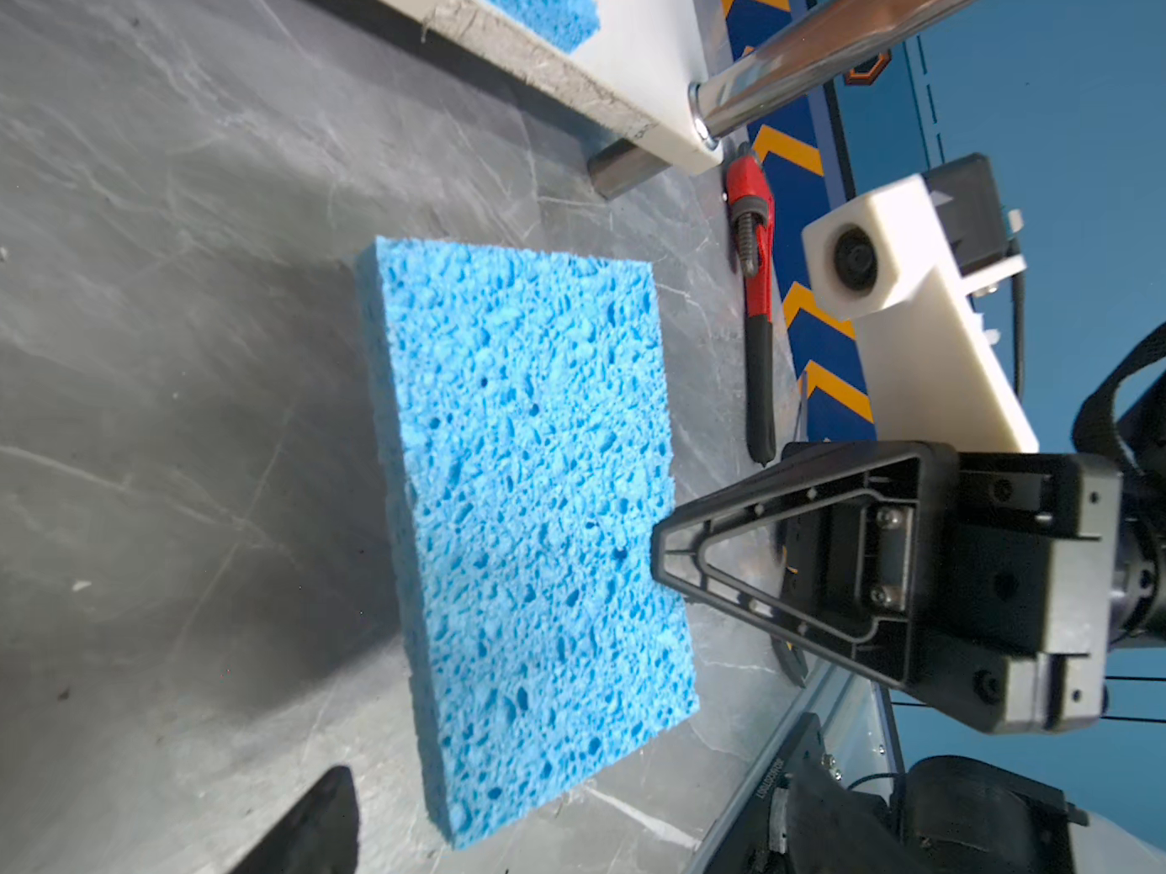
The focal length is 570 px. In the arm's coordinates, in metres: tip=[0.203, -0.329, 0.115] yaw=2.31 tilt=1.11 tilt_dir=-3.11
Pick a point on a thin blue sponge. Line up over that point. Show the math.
Thin blue sponge: pixel (531, 519)
Spot straight below the gripper: (291, 740)
Offset right in the image: about 0.020 m
Offset up in the image: about 0.051 m
Image right, in the arm's axes = (cos(yaw), sin(yaw)) = (cos(2.31), sin(2.31)) = (-0.674, 0.739)
Image up, in the arm's axes = (-sin(yaw), cos(yaw)) = (-0.739, -0.674)
Move = offset right * image right + offset up * image up = 0.020 * (-0.674, 0.739) + 0.051 * (-0.739, -0.674) = (-0.051, -0.020) m
Goal = tip + move = (0.203, -0.329) + (-0.051, -0.020) = (0.152, -0.349) m
Distance to move = sqrt((-0.051)^2 + (-0.020)^2) = 0.055 m
Already lined up (within 0.02 m)? 0.055 >= 0.02, so no
